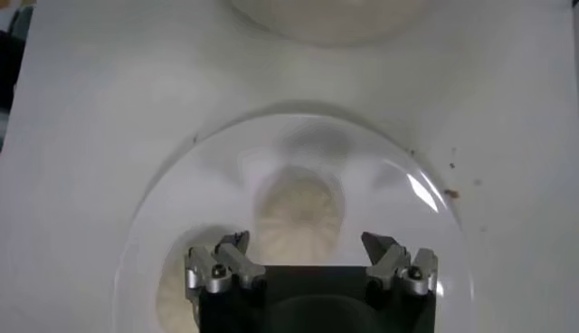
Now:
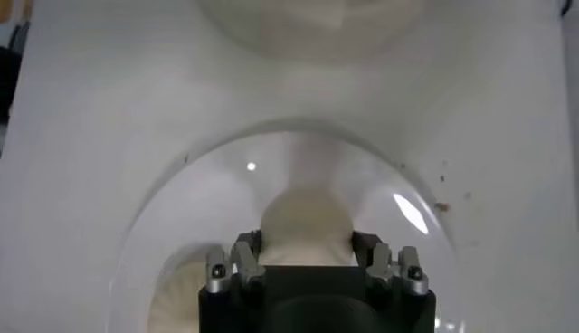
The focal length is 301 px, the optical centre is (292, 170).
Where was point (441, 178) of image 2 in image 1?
[451, 165]
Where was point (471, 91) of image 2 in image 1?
[482, 76]
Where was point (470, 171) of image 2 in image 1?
[481, 157]
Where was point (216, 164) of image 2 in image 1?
[222, 146]
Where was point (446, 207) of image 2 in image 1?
[456, 194]
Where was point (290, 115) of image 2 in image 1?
[297, 98]
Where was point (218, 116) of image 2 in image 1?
[224, 99]
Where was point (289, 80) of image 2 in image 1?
[296, 63]
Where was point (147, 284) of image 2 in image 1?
[151, 268]
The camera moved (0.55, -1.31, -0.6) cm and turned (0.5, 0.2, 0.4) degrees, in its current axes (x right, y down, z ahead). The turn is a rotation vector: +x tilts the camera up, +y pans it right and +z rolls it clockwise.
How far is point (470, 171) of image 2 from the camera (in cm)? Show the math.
Same point in image 1: (481, 157)
Lens distortion: small
Corrected for the turn = (481, 157) rotated by (-0.5, -0.2, -0.4) degrees = (479, 158)
Parallax in y = 158 - 171 = -13 px
Pixels from centre = 158 - 170 = -12 px
Depth = (focal length × move down - pixels from centre × move ahead) / parallax = (301 × (-1.31) - (-12) × (-0.6)) / (-13) = (-394.31 - 7.2) / (-13) = -401.51 / (-13) = 30.9 cm
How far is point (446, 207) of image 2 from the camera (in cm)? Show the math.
Same point in image 1: (456, 194)
Lens distortion: small
Corrected for the turn = (456, 194) rotated by (-0.5, -0.2, -0.4) degrees = (455, 195)
Parallax in y = 195 - 207 = -12 px
Pixels from centre = 195 - 170 = 25 px
Depth = (focal length × move down - pixels from centre × move ahead) / parallax = (301 × (-1.31) - 25 × (-0.6)) / (-12) = (-394.31 - (-15)) / (-12) = -379.31 / (-12) = 31.6 cm
